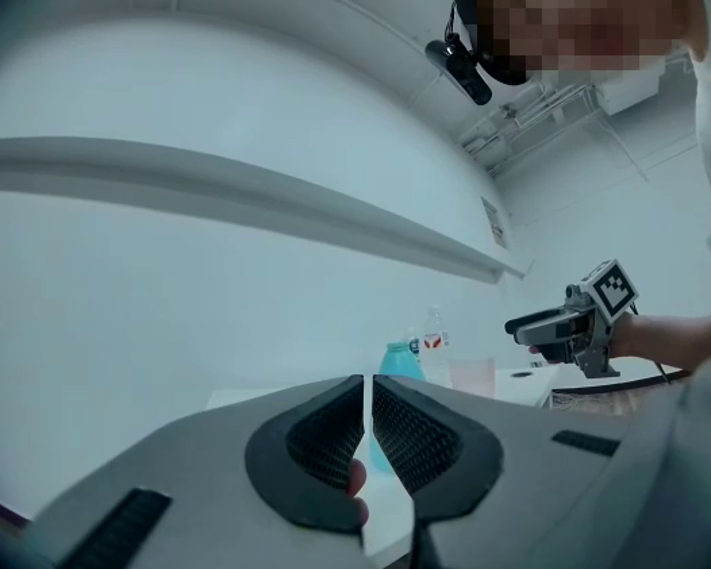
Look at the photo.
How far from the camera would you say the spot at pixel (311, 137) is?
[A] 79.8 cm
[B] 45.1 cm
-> [A]
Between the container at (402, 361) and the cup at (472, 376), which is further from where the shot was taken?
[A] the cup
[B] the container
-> [A]
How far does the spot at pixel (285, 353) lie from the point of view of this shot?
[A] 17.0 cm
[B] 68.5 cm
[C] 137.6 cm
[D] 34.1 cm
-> [B]
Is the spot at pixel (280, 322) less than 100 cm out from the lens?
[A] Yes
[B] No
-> [A]
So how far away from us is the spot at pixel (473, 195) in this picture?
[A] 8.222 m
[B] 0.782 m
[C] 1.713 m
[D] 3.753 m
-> [C]
